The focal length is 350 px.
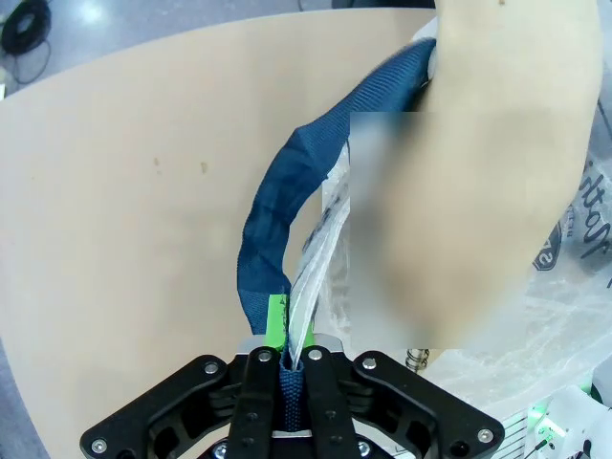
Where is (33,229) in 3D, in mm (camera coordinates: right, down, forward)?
(-360, -7, 359)

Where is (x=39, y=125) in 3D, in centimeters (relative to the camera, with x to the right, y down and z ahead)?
(-36.6, -14.9, 35.9)

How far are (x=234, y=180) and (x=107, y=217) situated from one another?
16.4 centimetres

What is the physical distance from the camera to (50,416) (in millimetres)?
356

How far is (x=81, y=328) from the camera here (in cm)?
36.6

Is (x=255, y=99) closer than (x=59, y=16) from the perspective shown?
Yes

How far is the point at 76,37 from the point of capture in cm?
96.2

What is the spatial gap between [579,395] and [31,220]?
1103 millimetres

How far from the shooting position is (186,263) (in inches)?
15.02

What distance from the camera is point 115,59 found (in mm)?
371

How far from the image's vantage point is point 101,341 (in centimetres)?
36.9

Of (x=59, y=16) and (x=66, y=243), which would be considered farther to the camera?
(x=59, y=16)

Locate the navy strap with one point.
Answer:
[277, 230]

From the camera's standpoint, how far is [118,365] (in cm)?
37.1

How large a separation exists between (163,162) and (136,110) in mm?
81

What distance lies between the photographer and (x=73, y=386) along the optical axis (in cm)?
36.2

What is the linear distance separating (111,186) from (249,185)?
172 millimetres
